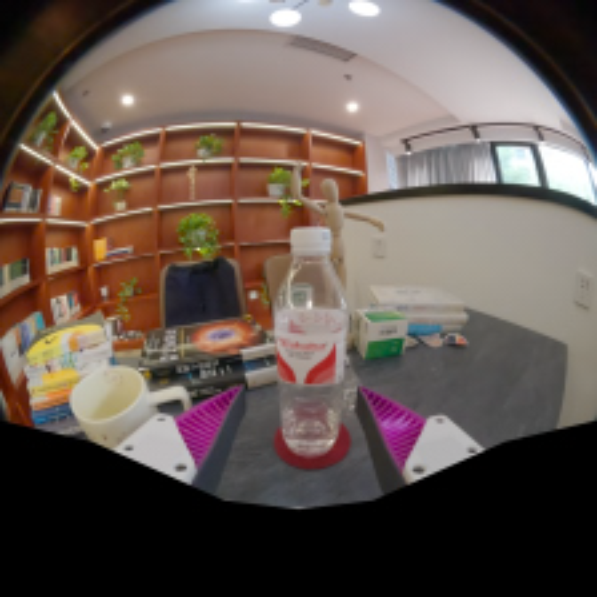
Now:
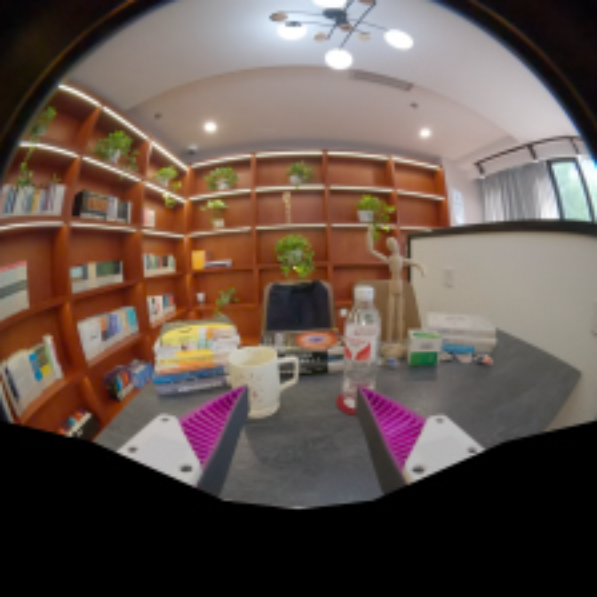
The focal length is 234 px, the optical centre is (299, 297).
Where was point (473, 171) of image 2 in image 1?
[398, 148]
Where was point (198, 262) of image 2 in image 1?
[100, 252]
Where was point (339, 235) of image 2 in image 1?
[246, 212]
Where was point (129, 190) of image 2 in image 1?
[42, 176]
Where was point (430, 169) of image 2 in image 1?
[350, 144]
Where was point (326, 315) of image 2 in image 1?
[234, 299]
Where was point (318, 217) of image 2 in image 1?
[224, 192]
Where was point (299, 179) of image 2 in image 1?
[207, 153]
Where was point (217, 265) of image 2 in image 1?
[118, 253]
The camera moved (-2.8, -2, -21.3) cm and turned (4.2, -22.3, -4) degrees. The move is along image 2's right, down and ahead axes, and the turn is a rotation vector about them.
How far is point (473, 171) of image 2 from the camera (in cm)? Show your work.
In image 1: (398, 148)
Lens distortion: too large to triangulate
Estimated depth ≈ 212.5 cm
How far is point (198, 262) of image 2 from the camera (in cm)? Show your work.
In image 1: (100, 252)
Lens distortion: too large to triangulate
Estimated depth ≈ 250.9 cm
